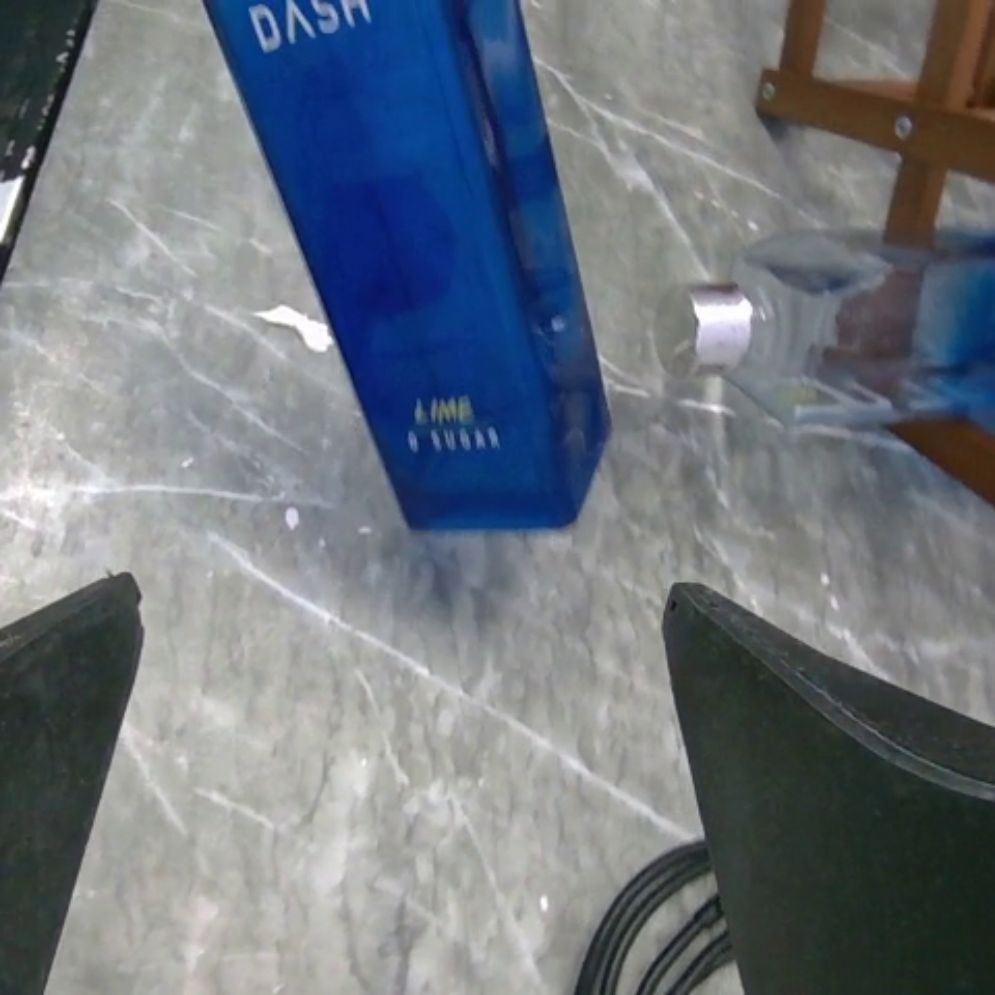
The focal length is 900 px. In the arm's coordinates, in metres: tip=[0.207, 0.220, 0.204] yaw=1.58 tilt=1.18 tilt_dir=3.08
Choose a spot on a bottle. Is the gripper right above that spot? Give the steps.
Bottle: at (386, 88)
Where the gripper would land: (328, 701)
Error right in the image: about -0.001 m
Error up in the image: about 0.123 m
Image right, in the arm's axes = (cos(yaw), sin(yaw)) = (cos(1.58), sin(1.58)) = (-0.009, 1.000)
Image up, in the arm's axes = (-sin(yaw), cos(yaw)) = (-1.000, -0.009)
Move = error right * image right + error up * image up = -0.001 * (-0.009, 1.000) + 0.123 * (-1.000, -0.009) = (-0.123, -0.002) m
New position = tip + move = (0.207, 0.220) + (-0.123, -0.002) = (0.084, 0.218) m
Length of the move = sqrt((-0.123)^2 + (-0.002)^2) = 0.123 m
Lined up (within 0.02 m)? 0.123 >= 0.02, so no
